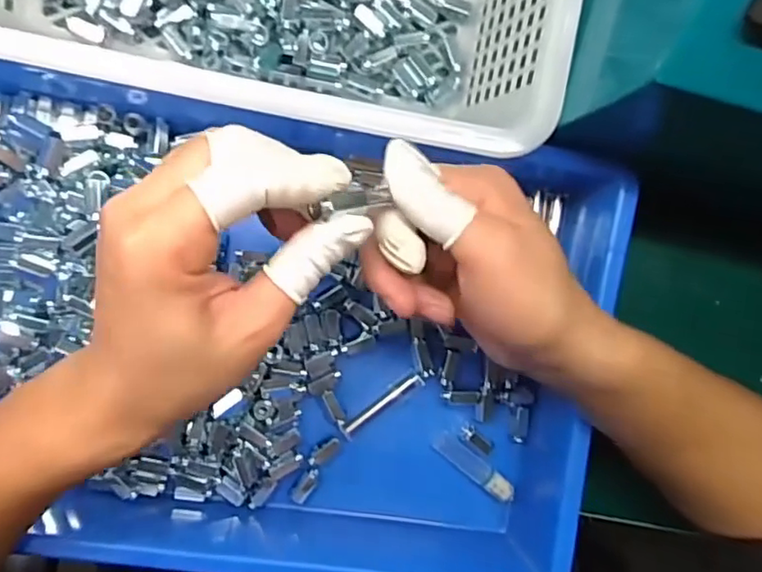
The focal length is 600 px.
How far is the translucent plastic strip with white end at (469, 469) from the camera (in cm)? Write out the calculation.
Endpoints: (439, 436), (512, 499)
Physical span ≈ 6.0 cm
Span in the image = √((512 - 439)² + (499 - 436)²) = 96 px
Depth = focal length · physical span / span in the image = 600 · 6.0 / 96 = 37.5 cm
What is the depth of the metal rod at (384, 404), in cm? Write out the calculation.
Endpoints: (342, 433), (421, 375)
Physical span ≈ 5.9 cm
Span in the image = √((421 - 342)² + (433 - 375)²) = 98 px
Depth = focal length · physical span / span in the image = 600 · 5.9 / 98 = 36.1 cm
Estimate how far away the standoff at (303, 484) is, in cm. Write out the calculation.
Endpoints: (317, 468), (294, 503)
Physical span ≈ 2.5 cm
Span in the image = √((317 - 294)² + (503 - 468)²) = 42 px
Depth = focal length · physical span / span in the image = 600 · 2.5 / 42 = 35.7 cm
